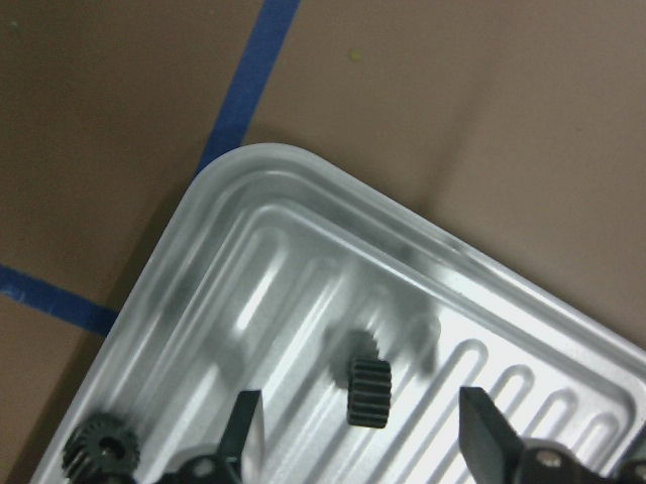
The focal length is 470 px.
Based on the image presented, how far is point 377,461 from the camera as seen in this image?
168 millimetres

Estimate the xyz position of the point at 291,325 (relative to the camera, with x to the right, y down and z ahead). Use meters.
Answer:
(-0.013, 0.029, 0.158)

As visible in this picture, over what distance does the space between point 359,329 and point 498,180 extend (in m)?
0.068

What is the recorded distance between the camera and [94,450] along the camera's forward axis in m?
0.144

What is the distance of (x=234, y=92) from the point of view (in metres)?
0.146

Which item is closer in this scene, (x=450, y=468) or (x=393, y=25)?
(x=393, y=25)

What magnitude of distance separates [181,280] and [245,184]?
3.8 cm

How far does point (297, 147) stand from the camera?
5.48 inches

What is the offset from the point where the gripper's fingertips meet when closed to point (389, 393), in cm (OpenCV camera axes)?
(0.8, -1.2, -1.5)

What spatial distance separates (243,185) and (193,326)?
50mm

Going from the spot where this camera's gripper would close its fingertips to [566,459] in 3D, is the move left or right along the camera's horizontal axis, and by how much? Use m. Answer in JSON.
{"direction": "right", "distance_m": 0.044}

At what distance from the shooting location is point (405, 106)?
150 mm

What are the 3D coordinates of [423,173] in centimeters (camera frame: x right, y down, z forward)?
(3.1, -2.1, 15.4)

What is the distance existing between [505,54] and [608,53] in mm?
35

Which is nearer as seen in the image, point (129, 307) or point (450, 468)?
point (129, 307)

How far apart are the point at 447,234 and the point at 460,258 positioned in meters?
0.010

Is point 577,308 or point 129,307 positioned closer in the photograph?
point 129,307

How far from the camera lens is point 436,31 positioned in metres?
0.147

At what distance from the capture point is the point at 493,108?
0.152 meters

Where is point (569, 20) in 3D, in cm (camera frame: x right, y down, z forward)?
(7.7, -7.0, 14.9)

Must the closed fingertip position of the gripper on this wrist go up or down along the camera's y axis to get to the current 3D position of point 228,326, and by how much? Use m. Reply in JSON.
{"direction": "up", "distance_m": 0.031}

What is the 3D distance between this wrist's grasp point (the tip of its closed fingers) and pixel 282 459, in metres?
0.034

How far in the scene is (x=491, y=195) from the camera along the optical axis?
6.16 inches

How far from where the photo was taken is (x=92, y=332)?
156mm

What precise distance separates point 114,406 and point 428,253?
4.65 inches
